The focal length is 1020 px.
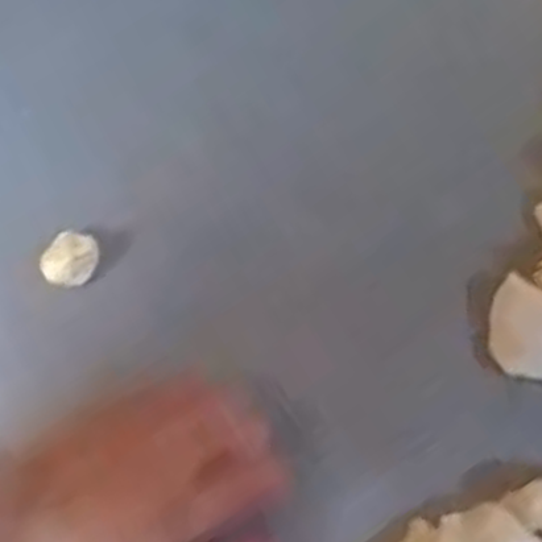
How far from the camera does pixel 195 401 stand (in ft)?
1.706

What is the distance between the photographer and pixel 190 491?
51.0 centimetres

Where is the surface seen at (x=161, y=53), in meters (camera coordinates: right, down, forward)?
(-0.076, -0.150, 0.694)

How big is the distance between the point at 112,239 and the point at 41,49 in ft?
0.513

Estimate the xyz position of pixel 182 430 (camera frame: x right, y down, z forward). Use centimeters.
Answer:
(-4.4, 7.9, 51.4)

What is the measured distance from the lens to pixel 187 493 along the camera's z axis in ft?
1.669

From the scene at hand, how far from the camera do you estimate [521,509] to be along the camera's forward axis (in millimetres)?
537

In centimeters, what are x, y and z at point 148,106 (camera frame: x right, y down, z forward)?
(-8.5, -11.4, 69.5)

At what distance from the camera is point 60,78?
0.673m

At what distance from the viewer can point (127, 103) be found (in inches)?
27.11

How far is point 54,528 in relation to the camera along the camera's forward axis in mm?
488

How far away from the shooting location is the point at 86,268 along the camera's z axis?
1.958ft

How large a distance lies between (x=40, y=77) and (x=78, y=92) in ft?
0.091

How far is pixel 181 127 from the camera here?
0.704 metres

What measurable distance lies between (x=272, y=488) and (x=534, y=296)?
0.184 m

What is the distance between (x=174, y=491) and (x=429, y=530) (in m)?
0.136
